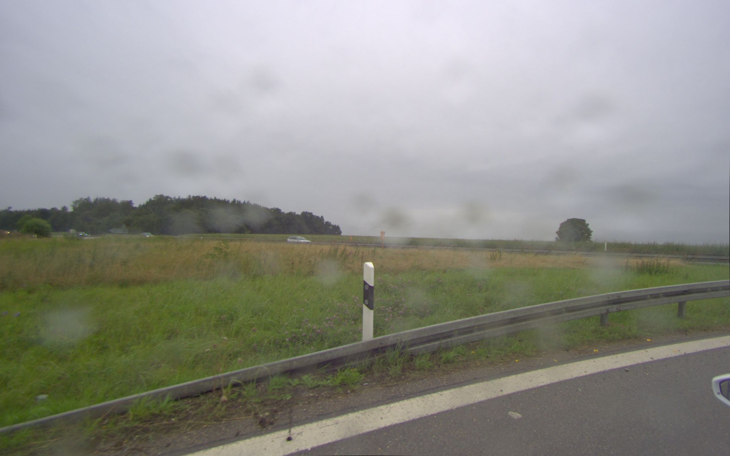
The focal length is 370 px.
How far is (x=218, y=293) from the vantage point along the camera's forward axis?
303 inches

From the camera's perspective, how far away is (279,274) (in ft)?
33.1

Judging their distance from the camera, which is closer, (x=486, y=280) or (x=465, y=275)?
(x=486, y=280)

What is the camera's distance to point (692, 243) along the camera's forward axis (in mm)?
33935

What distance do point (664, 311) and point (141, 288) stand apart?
10.1 m

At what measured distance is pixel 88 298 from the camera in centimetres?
712

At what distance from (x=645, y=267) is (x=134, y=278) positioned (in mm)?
16150

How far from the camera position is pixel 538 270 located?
11.6 meters

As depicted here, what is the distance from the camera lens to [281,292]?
297 inches

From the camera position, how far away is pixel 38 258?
33.0ft

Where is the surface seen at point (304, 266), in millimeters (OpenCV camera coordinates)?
(-2055, 1109, 12178)

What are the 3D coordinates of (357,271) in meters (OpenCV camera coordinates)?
(-0.32, 1.20, 11.29)

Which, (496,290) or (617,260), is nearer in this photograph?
(496,290)

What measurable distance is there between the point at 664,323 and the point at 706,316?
1281 millimetres

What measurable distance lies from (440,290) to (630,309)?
3.52m

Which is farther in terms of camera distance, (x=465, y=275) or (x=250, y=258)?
(x=250, y=258)

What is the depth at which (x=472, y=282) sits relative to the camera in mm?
9232

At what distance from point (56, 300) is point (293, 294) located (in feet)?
13.6

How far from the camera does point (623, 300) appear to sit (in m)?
6.06

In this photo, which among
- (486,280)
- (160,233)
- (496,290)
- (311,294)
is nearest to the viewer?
(311,294)

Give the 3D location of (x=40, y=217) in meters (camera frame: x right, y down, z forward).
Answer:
(-64.73, -2.46, 74.10)

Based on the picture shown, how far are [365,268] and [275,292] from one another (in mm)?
4849

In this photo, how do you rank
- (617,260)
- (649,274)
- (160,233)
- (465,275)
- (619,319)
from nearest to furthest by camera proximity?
1. (619,319)
2. (465,275)
3. (649,274)
4. (617,260)
5. (160,233)
